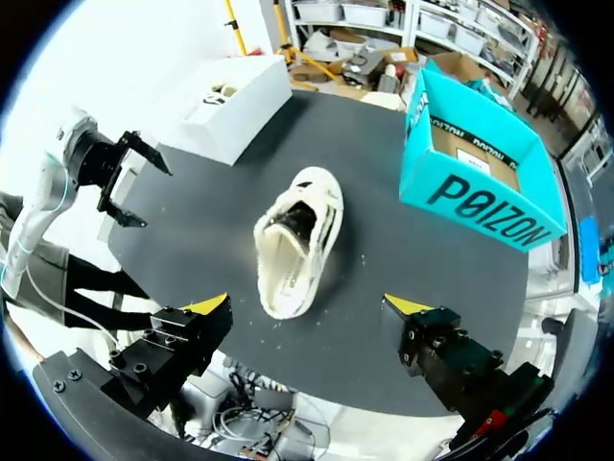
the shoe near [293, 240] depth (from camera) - 26.2cm
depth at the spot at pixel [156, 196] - 44.5cm
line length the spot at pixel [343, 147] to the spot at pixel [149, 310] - 167.2cm
